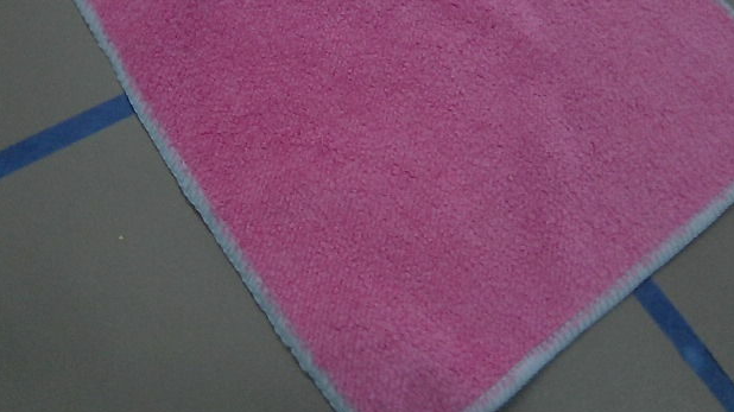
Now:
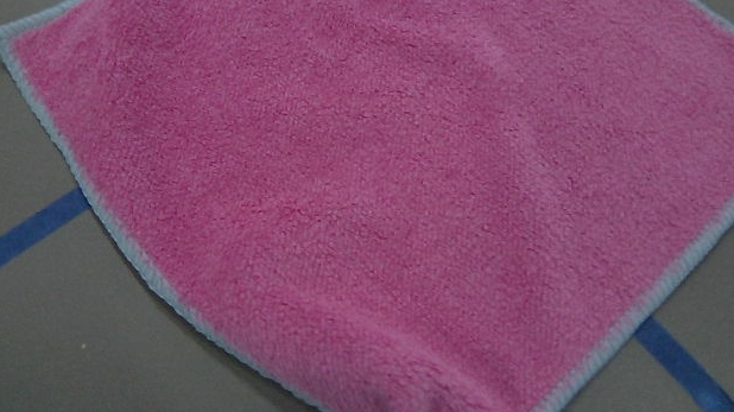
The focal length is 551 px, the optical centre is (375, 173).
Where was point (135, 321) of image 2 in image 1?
[172, 223]
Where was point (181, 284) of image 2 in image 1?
[215, 197]
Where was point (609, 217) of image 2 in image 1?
[625, 183]
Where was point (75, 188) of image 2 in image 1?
[121, 94]
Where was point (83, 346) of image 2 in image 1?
[120, 240]
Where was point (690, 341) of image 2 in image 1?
[687, 301]
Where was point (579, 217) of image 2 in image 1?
[596, 179]
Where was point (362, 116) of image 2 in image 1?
[402, 65]
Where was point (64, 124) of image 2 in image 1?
[116, 34]
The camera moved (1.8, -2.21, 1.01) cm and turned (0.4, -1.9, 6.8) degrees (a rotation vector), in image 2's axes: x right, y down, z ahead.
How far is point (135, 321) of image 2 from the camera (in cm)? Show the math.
Match in image 1: (172, 223)
Lens distortion: small
Without the rotation = (172, 223) rotated by (-0.4, 1.9, -6.8) degrees = (200, 249)
Parallax in y = 249 - 321 = -72 px
Pixels from centre = 249 - 173 = 76 px
Depth = (focal length * move down - pixels from centre * move ahead) / parallax = (551 * (-2.21) - 76 * 1.01) / (-72) = (-1217.71 - 76.76) / (-72) = -1294.47 / (-72) = 18.0 cm
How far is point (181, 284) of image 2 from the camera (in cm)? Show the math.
Match in image 1: (215, 197)
Lens distortion: small
Without the rotation = (215, 197) rotated by (-0.4, 1.9, -6.8) degrees = (239, 218)
Parallax in y = 218 - 284 = -66 px
Pixels from centre = 218 - 173 = 45 px
Depth = (focal length * move down - pixels from centre * move ahead) / parallax = (551 * (-2.21) - 45 * 1.01) / (-66) = (-1217.71 - 45.45) / (-66) = -1263.16 / (-66) = 19.1 cm
